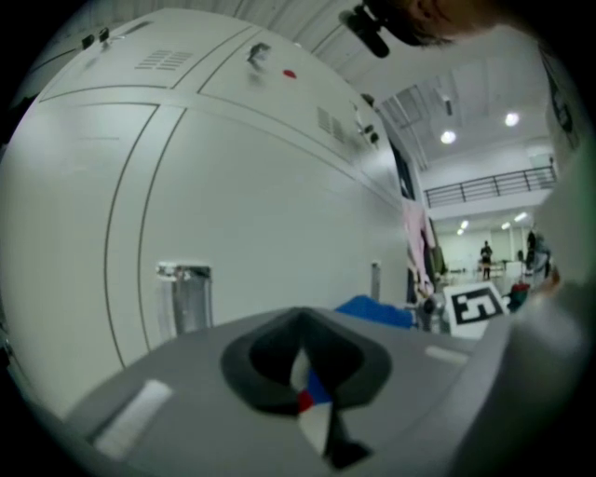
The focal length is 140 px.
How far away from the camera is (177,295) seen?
0.081 meters

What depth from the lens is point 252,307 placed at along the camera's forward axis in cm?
11.5

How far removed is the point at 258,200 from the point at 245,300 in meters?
0.092

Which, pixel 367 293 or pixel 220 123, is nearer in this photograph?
pixel 220 123

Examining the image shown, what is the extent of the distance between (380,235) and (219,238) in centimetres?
29.3

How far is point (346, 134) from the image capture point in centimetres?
24.7

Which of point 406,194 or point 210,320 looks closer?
point 210,320

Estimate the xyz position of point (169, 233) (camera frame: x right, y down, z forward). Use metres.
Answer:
(-0.097, -0.004, 0.084)

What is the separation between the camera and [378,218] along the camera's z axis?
0.278 metres

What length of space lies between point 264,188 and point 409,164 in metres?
6.252

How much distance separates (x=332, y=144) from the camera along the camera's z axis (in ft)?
0.691

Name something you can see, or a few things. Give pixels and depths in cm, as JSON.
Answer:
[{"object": "metal handle", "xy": [184, 297], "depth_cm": 8.4}]

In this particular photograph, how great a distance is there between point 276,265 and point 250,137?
139 mm

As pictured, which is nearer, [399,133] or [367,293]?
[367,293]

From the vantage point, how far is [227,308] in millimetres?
103

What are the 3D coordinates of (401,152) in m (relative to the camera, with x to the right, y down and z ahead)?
(3.400, -2.858, 3.596)

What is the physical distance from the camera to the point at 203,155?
0.100 meters

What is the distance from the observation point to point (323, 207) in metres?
0.179
